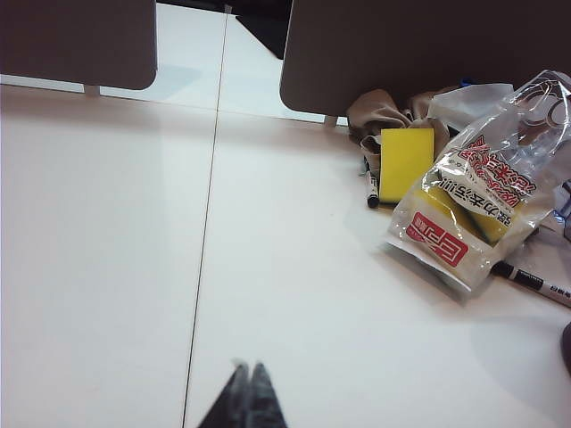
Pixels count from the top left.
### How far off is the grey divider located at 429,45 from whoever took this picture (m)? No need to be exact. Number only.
0.64

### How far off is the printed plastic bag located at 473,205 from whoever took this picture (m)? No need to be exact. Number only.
0.42

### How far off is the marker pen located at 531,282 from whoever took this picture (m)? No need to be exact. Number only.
0.46

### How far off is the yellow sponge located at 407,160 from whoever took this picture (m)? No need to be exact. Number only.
0.54

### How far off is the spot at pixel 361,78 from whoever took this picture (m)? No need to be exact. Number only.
0.67

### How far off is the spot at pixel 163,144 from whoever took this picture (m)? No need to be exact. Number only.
0.58

